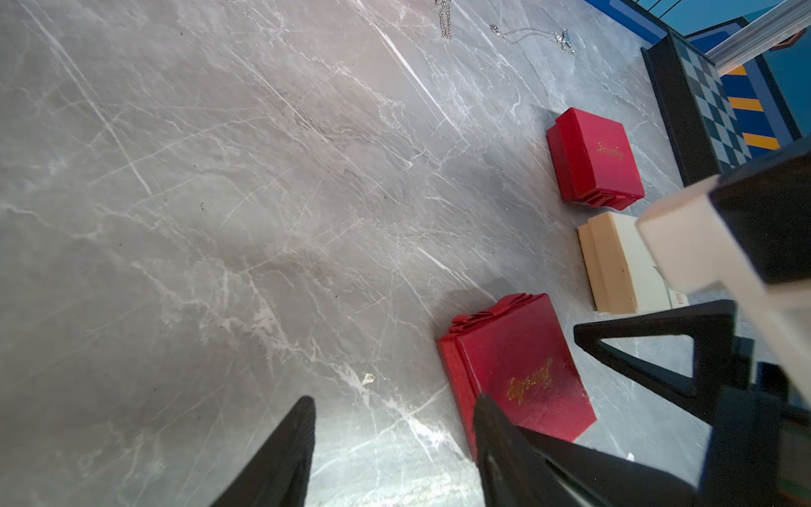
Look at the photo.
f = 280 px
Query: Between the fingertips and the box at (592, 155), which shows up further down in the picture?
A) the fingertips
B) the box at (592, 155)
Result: A) the fingertips
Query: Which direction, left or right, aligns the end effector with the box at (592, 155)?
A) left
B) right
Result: B) right
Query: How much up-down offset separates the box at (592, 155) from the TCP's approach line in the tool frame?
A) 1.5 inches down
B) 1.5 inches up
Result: B) 1.5 inches up
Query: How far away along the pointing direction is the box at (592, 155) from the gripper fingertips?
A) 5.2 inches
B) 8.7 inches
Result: B) 8.7 inches
